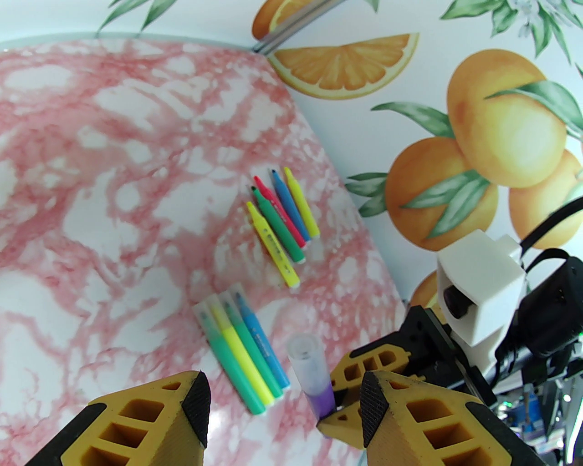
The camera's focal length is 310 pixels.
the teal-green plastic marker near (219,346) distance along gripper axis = 13.3 cm.
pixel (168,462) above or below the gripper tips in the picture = Below.
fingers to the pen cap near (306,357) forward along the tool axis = 2.0 cm.
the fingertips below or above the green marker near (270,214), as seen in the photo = Below.
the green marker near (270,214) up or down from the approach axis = Down.
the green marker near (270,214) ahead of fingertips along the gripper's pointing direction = 30.7 cm.
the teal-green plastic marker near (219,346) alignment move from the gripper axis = Left 4.8 cm, down 13.2 cm.
